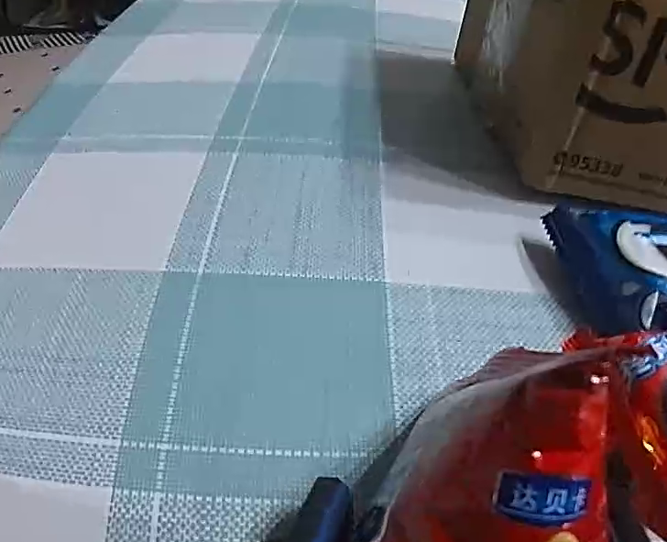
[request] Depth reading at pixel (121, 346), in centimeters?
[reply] ~16.0 cm
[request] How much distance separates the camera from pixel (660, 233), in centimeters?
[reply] ~17.3 cm
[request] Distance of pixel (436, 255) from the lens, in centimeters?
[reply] ~19.6 cm
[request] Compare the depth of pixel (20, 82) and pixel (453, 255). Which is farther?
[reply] pixel (20, 82)
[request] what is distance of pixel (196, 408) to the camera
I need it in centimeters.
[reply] ~14.6 cm
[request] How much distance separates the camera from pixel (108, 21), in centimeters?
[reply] ~163.3 cm
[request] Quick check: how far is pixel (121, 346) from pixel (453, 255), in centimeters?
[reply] ~11.6 cm
